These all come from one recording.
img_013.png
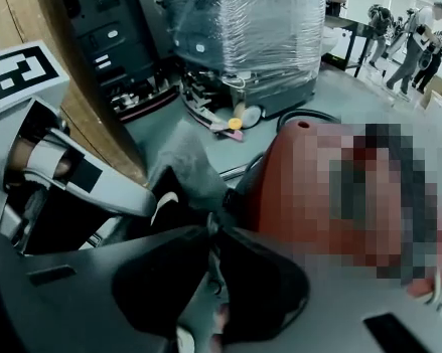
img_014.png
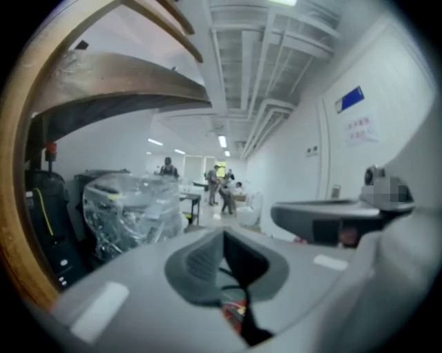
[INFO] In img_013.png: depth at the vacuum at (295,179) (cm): 12.1
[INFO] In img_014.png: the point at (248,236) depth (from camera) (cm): 8.1
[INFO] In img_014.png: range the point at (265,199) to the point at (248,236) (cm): 263.5
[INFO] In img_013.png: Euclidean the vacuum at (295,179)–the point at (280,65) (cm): 63.5
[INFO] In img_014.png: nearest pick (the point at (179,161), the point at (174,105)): point at (174,105)
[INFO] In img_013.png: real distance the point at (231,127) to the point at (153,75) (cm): 64.0
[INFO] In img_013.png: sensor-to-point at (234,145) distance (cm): 68.7
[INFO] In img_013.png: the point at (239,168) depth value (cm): 58.0
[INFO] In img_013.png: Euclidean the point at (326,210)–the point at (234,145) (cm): 60.1
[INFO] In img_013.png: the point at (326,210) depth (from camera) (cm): 11.1
